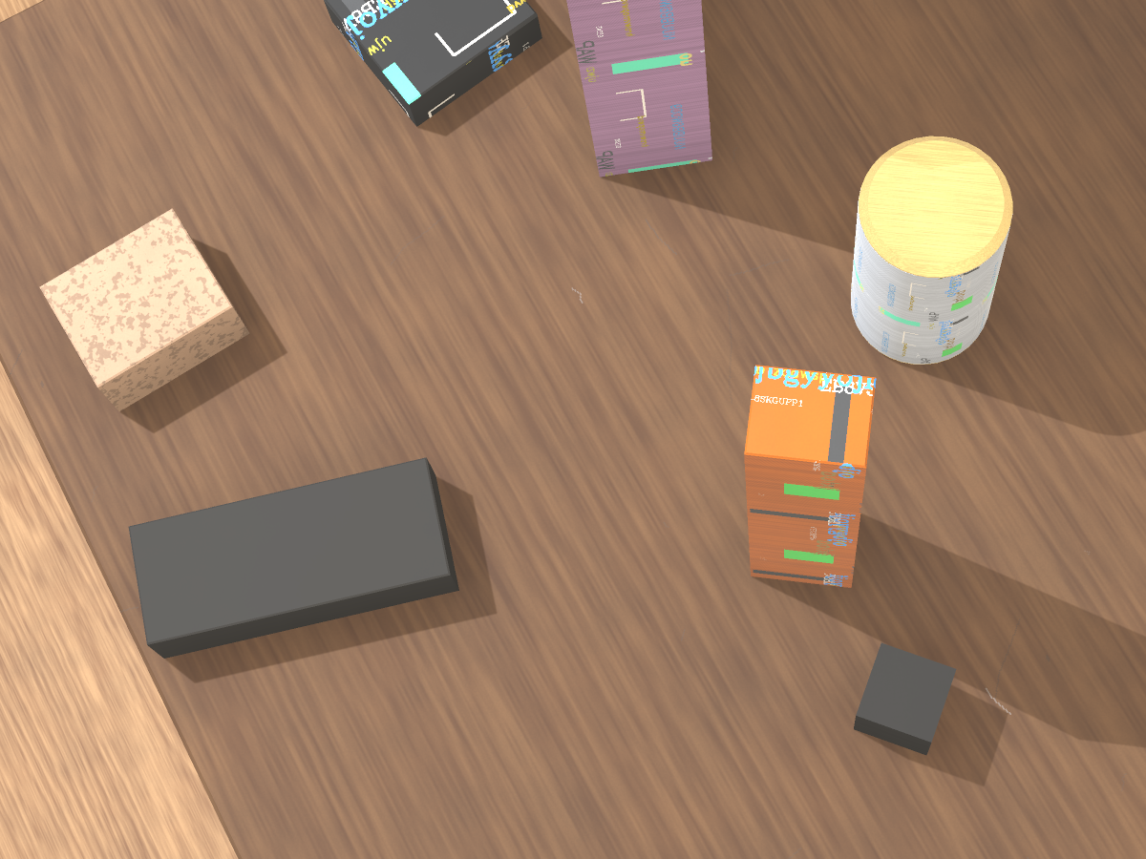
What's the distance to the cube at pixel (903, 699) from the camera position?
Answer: About 99.8 cm
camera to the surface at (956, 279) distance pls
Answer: About 97.2 cm
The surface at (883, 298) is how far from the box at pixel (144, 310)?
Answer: About 35.0 cm
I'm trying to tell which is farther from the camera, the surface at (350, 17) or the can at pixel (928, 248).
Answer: The surface at (350, 17)
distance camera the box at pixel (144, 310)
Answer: About 108.2 cm
